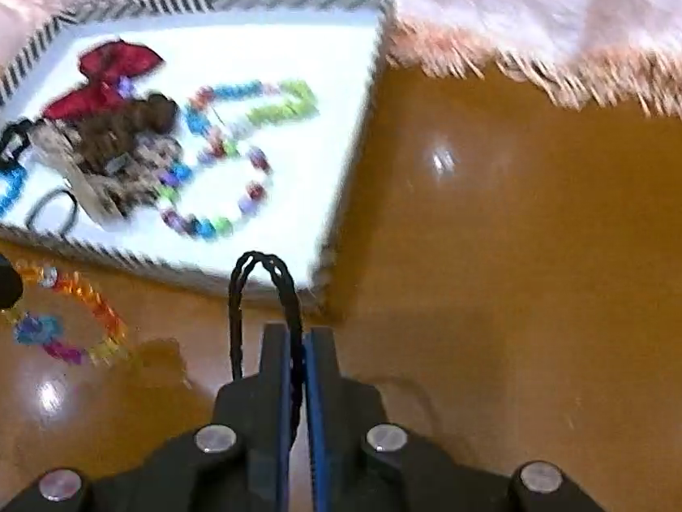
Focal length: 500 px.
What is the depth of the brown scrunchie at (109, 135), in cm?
34.7
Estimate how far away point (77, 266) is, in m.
0.298
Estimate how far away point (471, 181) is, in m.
0.265
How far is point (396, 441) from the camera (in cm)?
7.7
